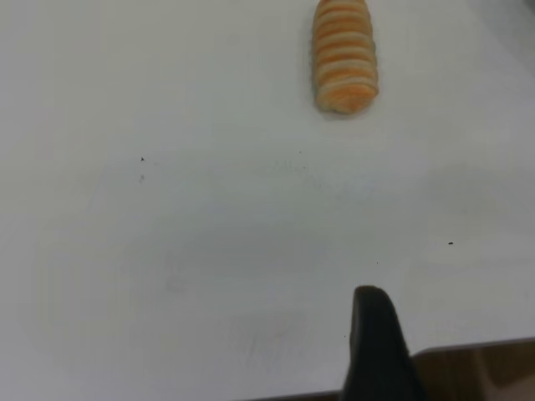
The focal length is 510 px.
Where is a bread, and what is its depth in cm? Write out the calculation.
Location: (343, 55)
Opposite edges: (312, 57), (376, 57)
Span in pixels = 376 - 312 = 64 px
True span: about 6.5 cm
Distance from the camera = focal length * true span / span in pixels = 510 * 6.5 / 64 = 51.8 cm
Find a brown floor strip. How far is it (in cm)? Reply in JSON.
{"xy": [476, 372], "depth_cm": 41.2}
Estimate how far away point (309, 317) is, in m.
0.43
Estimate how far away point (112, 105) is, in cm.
52.5
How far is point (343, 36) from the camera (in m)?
0.52
